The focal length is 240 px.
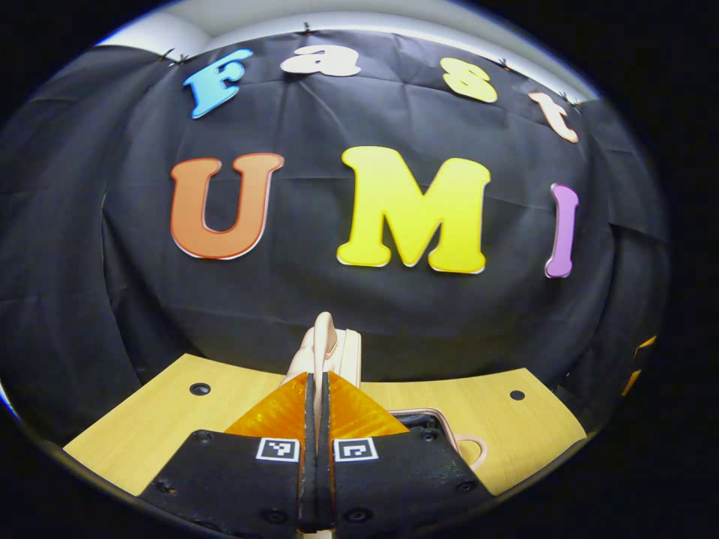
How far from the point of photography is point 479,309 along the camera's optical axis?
1.726ft

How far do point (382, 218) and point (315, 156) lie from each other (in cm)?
21.0

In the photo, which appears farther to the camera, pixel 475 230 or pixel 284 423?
pixel 475 230

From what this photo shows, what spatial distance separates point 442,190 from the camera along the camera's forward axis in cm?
47.8

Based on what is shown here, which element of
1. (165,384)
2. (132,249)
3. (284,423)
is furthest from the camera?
(132,249)

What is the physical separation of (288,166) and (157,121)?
20.44 inches

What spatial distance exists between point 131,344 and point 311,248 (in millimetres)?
685

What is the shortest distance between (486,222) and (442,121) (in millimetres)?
301

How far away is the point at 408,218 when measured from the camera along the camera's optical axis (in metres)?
0.48

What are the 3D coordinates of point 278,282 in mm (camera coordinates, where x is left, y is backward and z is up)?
(174, -489, -32)

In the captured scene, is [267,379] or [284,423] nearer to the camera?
[284,423]

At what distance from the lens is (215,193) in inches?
17.74

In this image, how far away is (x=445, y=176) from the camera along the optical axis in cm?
47.4

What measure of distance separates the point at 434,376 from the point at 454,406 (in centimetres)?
12.1

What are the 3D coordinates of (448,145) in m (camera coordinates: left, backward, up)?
(-0.223, -0.465, 0.328)

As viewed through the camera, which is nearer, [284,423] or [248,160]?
[284,423]

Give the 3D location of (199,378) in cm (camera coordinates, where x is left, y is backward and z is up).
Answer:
(38.0, -42.7, -30.9)

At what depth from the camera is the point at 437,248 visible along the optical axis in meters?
0.49

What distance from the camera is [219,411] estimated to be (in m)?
0.34

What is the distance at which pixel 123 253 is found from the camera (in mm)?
415

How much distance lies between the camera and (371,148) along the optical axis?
18.06 inches

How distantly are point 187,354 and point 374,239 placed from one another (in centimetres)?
62.3

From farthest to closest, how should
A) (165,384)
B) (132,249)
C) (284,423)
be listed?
(132,249) > (165,384) > (284,423)
